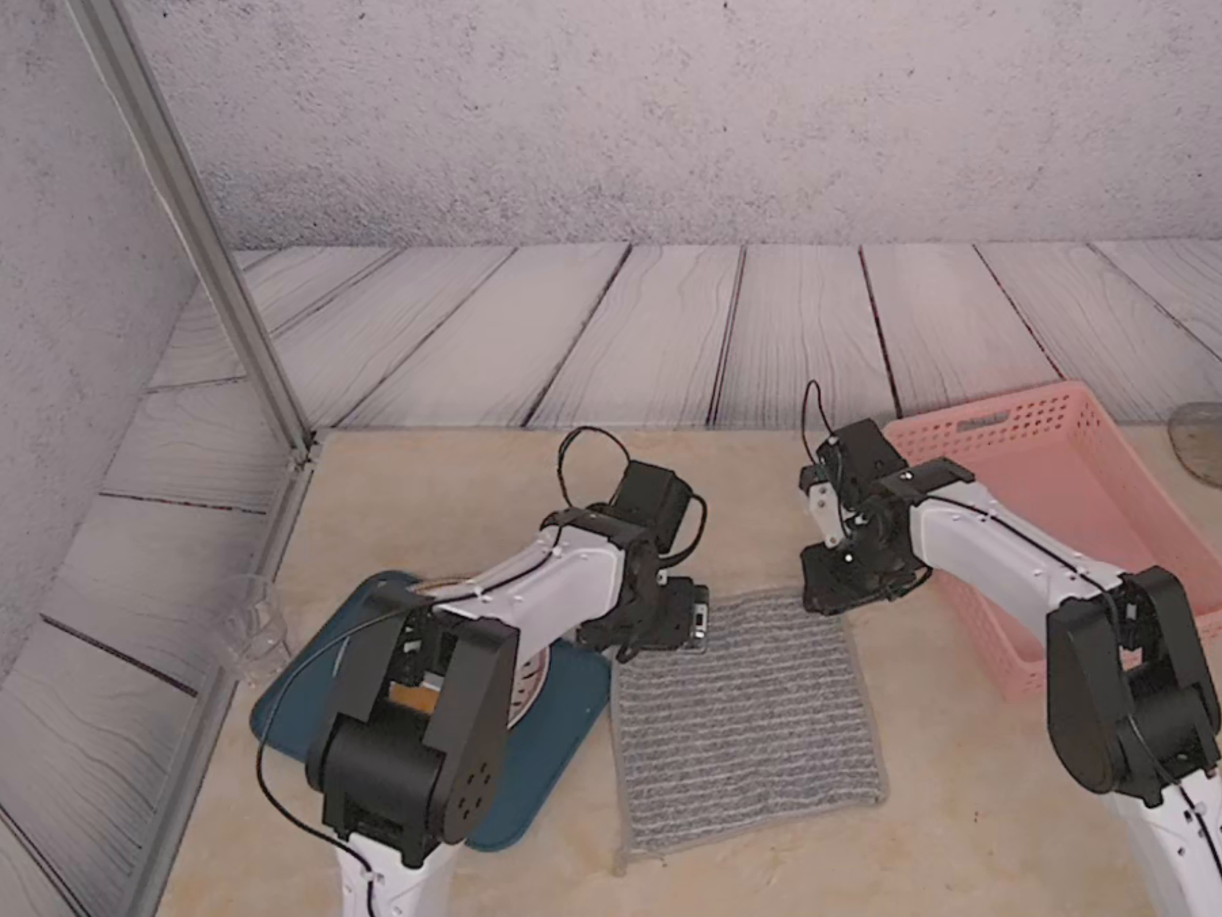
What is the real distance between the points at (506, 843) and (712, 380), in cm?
57.4
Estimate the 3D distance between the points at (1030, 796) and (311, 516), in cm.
82.9
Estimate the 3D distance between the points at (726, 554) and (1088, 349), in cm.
48.7
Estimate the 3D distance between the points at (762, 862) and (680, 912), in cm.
8.3
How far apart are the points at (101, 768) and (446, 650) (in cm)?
50.4
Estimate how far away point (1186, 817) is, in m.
0.646
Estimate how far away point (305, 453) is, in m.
1.253
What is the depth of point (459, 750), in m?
0.554
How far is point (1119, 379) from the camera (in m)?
1.221
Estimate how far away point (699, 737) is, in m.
0.974
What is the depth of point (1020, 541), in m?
0.722
